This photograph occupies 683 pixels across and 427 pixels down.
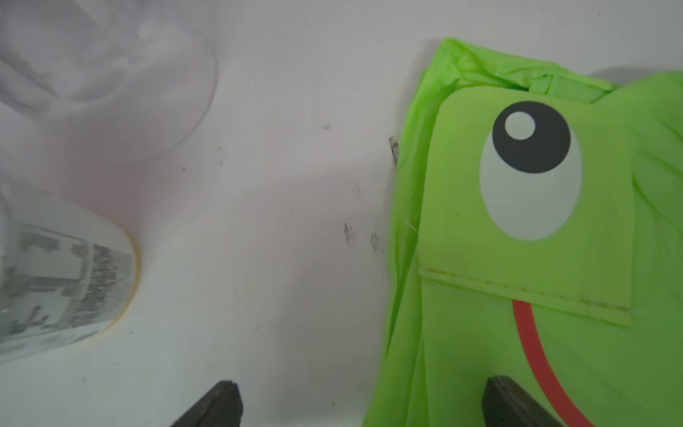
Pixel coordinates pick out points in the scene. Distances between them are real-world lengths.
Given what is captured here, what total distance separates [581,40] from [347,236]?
0.548ft

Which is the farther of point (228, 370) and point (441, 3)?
point (441, 3)

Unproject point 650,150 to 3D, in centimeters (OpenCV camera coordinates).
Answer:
(13.5, -2.6, 13.1)

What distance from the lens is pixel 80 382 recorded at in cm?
12.1

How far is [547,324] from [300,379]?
0.335ft

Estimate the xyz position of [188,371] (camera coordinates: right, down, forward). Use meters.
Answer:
(-0.068, 0.066, 0.123)

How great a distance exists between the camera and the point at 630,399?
0.354 feet

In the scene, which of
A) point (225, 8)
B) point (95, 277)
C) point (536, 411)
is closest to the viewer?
point (536, 411)

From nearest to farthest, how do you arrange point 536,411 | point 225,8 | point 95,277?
point 536,411
point 95,277
point 225,8

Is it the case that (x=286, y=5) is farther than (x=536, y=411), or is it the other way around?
(x=286, y=5)

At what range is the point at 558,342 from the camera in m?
0.113

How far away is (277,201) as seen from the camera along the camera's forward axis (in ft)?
0.465

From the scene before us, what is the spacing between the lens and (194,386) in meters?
0.121

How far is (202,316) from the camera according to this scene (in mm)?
128

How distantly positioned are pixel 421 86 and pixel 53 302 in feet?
0.573

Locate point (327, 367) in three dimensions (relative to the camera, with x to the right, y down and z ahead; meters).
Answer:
(-0.006, 0.063, 0.123)

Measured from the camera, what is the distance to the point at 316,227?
0.138m

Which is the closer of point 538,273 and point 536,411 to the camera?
point 536,411

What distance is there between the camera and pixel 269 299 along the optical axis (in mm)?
130

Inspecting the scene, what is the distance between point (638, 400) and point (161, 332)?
193 millimetres

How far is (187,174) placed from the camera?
0.145 metres

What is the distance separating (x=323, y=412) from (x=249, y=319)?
0.049 metres

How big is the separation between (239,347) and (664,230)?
0.186 m
